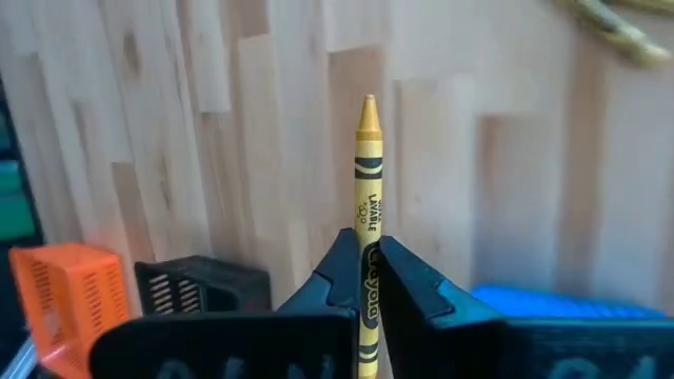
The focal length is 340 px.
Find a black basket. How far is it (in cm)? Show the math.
Pixel: (191, 284)
Edge pixels: (138, 286), (269, 282)
Size in pixels = √((269 - 138)² + (286 - 282)²) = 131 px
Physical size ≈ 10.6 cm
Depth = focal length × physical size / size in pixels = 340 × 10.6 / 131 = 27.5 cm
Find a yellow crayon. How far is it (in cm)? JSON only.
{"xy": [369, 135], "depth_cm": 9.4}
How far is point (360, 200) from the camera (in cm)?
9.6
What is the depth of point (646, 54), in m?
0.154
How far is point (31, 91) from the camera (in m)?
0.389
